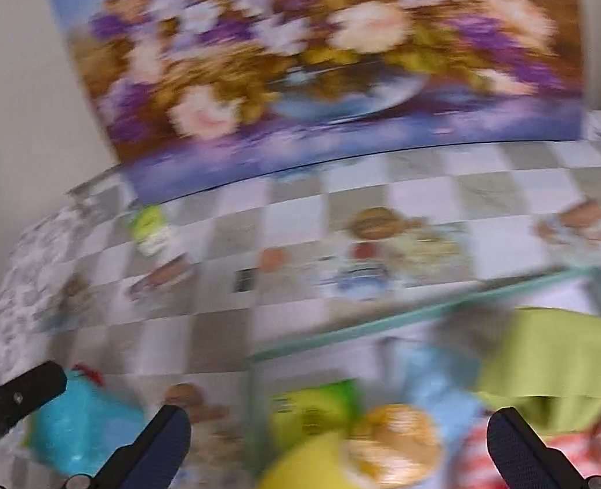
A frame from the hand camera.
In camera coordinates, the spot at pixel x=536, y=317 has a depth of 15.5 centimeters.
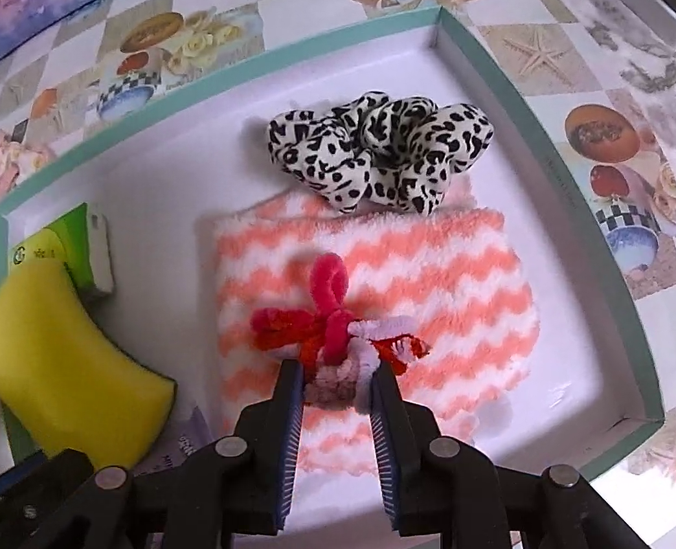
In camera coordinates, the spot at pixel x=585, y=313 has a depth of 15.5 centimeters.
